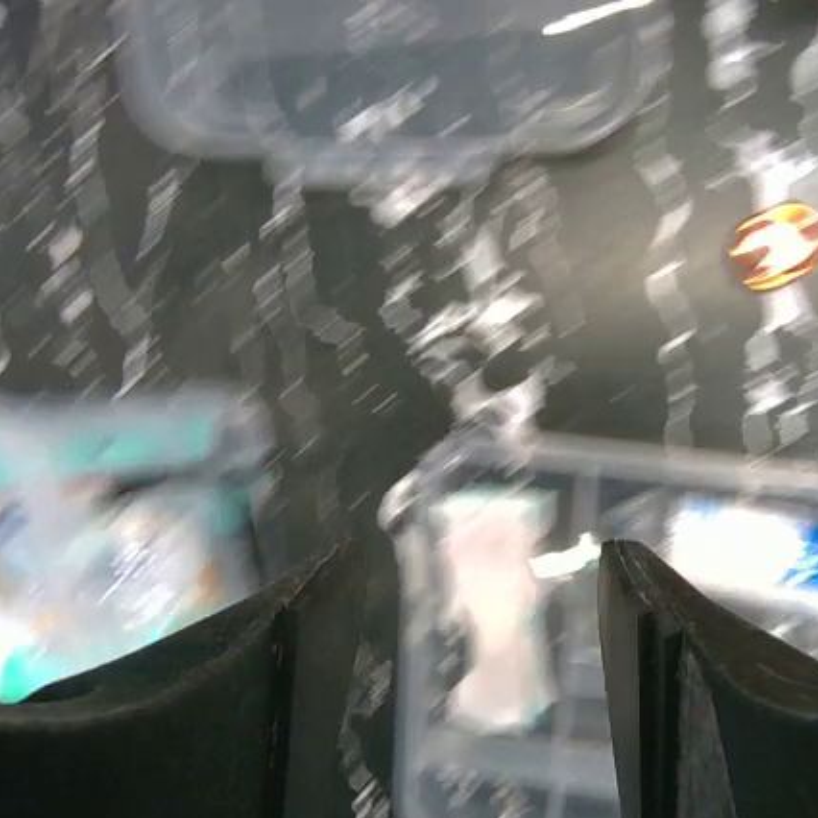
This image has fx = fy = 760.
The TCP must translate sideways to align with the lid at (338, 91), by 5 cm to the left.
